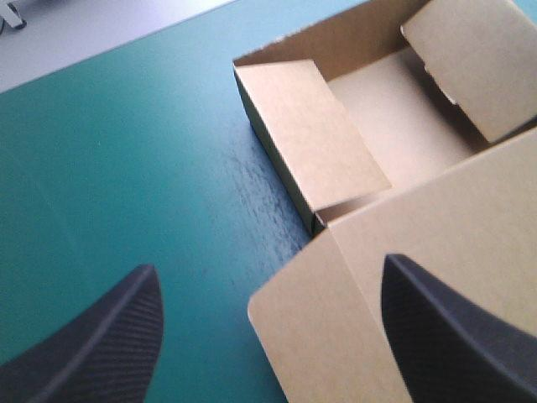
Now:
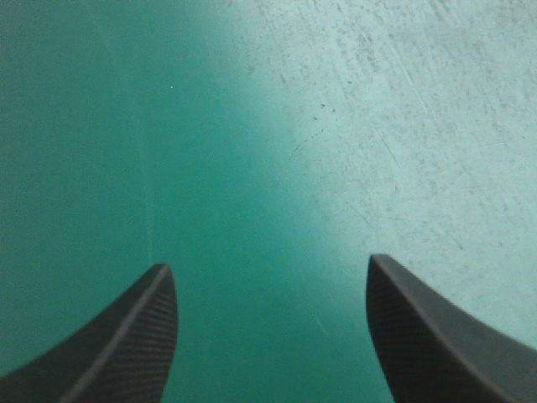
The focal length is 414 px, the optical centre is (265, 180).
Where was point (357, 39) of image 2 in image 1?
[289, 249]
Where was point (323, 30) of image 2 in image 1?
[262, 240]
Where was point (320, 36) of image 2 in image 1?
[260, 246]
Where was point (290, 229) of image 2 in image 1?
out of view
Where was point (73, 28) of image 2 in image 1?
[39, 231]
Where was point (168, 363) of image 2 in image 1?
on the gripper
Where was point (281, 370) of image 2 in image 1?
out of view
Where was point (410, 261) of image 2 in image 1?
out of view
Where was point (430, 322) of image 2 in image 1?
on the gripper
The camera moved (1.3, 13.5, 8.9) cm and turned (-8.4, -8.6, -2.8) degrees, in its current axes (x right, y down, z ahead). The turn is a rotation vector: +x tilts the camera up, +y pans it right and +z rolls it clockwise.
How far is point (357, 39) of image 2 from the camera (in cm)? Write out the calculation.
In image 1: (289, 249)
Lens distortion: small
Corrected for the turn = (289, 249) rotated by (8.4, 8.6, 2.8) degrees = (350, 191)
Parallax in y = 191 − 39 = 152 px
Pixels from centre = 191 − 180 = 11 px
Depth = (focal length × move down − pixels from centre × move ahead) ÷ parallax = (414 × 13.5 − 11 × 8.9) ÷ 152 = (5589 − 97.9) ÷ 152 = 5491.1 ÷ 152 = 36.1 cm
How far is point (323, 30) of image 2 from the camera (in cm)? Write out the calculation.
In image 1: (262, 240)
Lens distortion: small
Corrected for the turn = (262, 240) rotated by (8.4, 8.6, 2.8) degrees = (323, 180)
Parallax in y = 180 − 30 = 150 px
Pixels from centre = 180 − 180 = 0 px
Depth = (focal length × move down − pixels from centre × move ahead) ÷ parallax = (414 × 13.5 − 0 × 8.9) ÷ 150 = (5589 − 0) ÷ 150 = 5589 ÷ 150 = 37.3 cm
